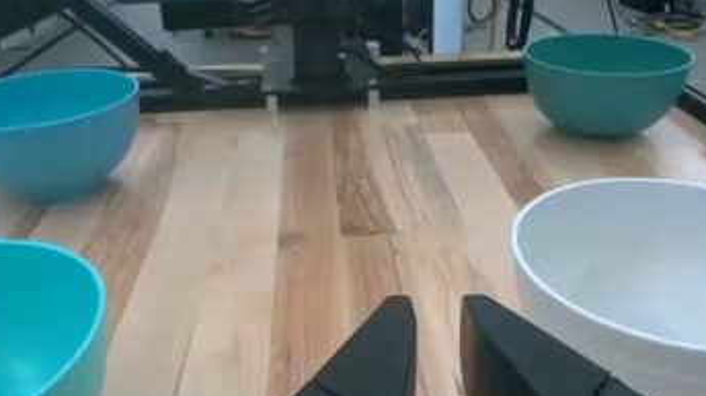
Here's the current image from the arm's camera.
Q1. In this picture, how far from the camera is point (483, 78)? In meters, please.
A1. About 0.736 m.

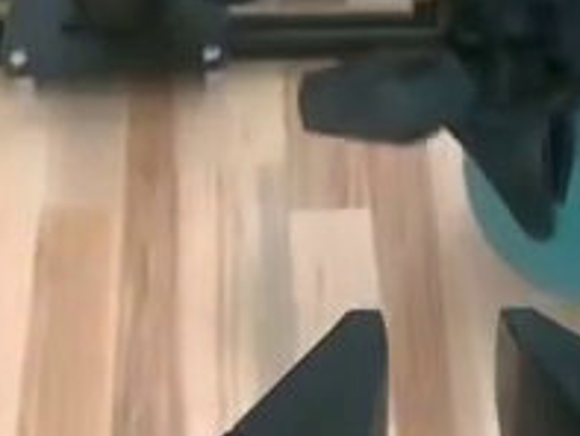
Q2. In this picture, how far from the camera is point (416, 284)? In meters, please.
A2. About 0.494 m.

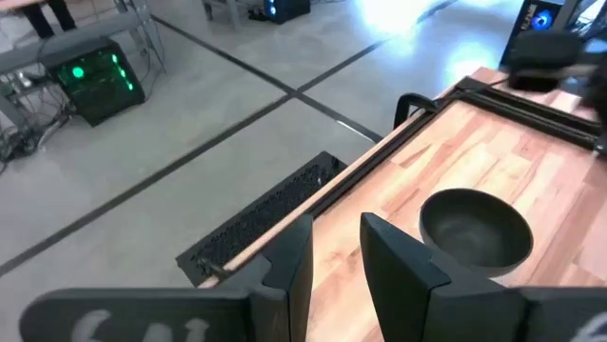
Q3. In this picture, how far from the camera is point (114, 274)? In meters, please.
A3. About 1.492 m.

